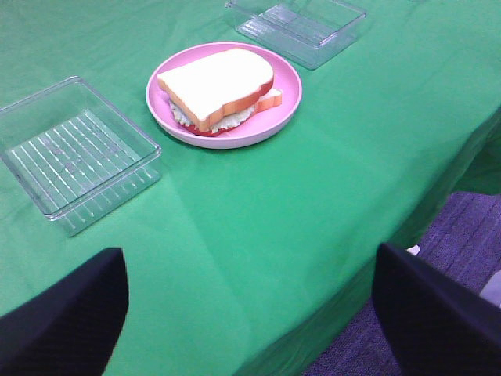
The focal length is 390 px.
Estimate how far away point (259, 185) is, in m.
0.455
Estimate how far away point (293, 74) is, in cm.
54.4
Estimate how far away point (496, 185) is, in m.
0.803
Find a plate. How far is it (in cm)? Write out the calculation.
Pixel: (268, 121)
Edge pixels: (146, 95), (300, 95)
Size in pixels = 300 - 146 = 154 px
Physical size ≈ 20.6 cm
Depth = focal length × physical size / size in pixels = 390 × 20.6 / 154 = 52.2 cm
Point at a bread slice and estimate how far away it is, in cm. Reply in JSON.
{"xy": [218, 85], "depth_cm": 49.5}
